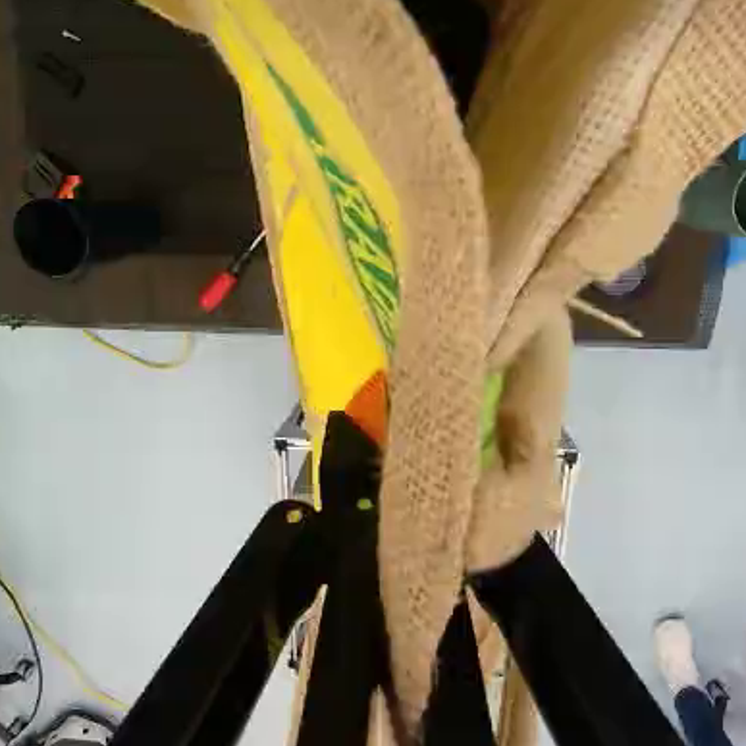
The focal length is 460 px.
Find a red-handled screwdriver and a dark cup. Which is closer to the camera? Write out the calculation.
Red-handled screwdriver: pixel (218, 288), depth ≈ 67.1 cm
Dark cup: pixel (64, 236), depth ≈ 55.9 cm
Comparison: 55.9 < 67.1
Answer: dark cup
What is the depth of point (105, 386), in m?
1.50
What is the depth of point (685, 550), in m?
1.50
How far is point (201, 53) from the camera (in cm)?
60.5
